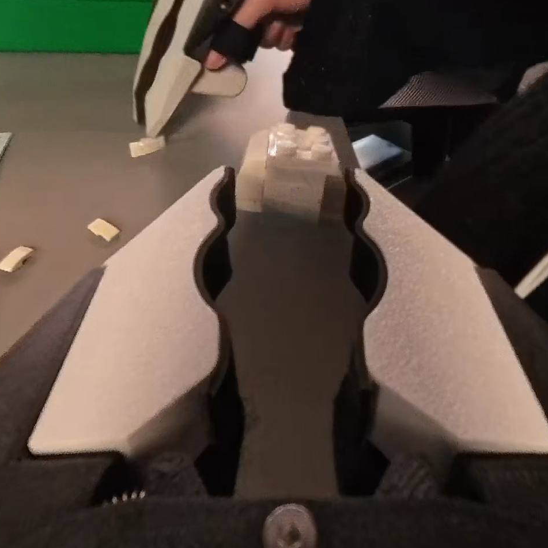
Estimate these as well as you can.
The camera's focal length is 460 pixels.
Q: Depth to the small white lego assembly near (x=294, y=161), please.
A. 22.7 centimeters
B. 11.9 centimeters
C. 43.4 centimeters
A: B. 11.9 centimeters
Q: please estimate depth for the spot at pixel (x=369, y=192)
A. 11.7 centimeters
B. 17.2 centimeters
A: A. 11.7 centimeters
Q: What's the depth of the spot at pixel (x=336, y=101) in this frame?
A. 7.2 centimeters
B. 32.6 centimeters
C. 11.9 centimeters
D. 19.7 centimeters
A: B. 32.6 centimeters
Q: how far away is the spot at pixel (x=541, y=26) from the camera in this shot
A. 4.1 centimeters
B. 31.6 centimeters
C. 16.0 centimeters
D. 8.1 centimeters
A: B. 31.6 centimeters
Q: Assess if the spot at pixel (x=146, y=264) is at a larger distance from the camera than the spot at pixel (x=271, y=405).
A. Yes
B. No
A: B. No
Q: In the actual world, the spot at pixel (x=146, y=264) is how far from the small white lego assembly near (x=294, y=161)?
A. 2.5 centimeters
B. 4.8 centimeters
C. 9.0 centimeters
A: B. 4.8 centimeters
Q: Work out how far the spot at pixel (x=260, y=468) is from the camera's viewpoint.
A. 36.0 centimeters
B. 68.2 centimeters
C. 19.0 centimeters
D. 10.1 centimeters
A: C. 19.0 centimeters
